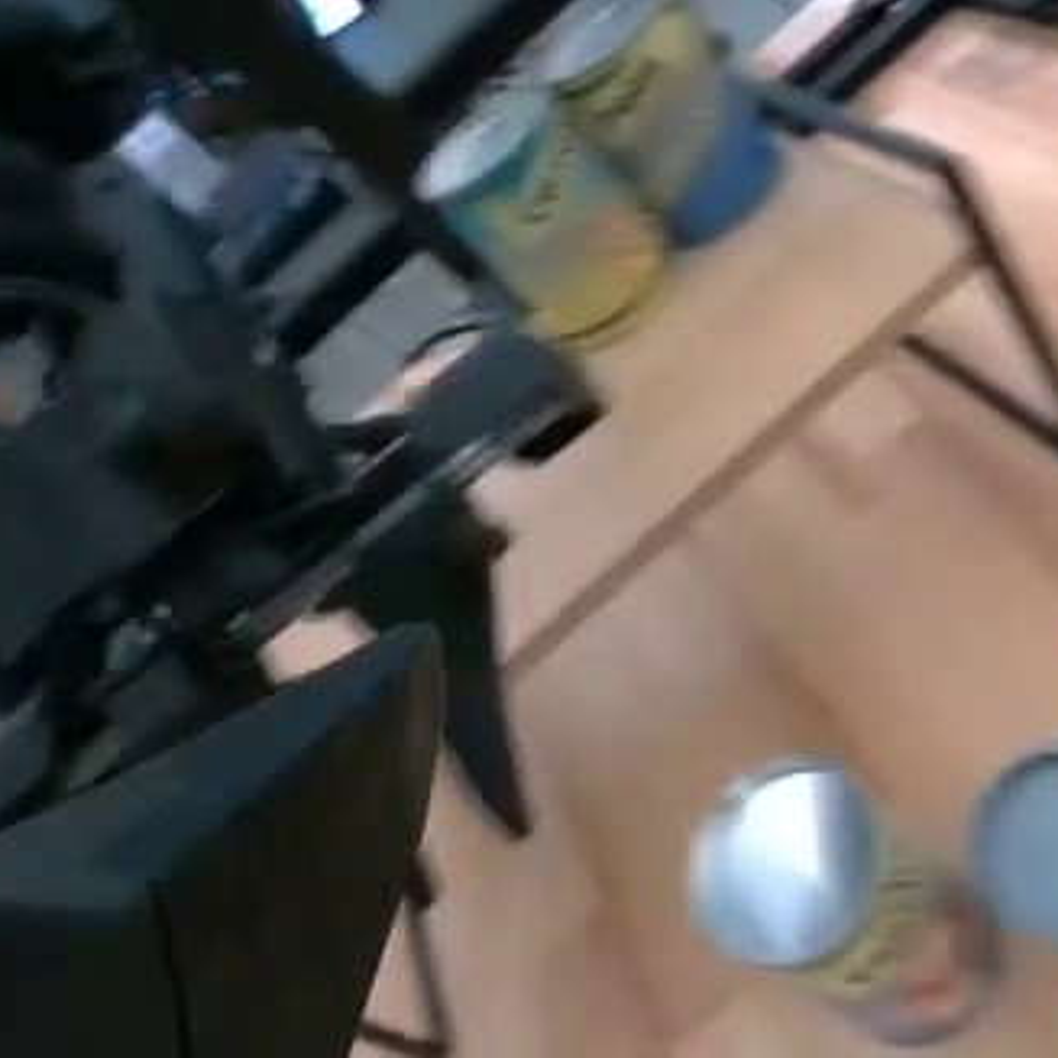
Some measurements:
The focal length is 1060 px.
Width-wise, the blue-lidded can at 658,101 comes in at 6.0 cm.
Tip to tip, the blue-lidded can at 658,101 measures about 10.7 cm.
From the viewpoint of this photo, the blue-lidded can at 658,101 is 43.1 cm away.
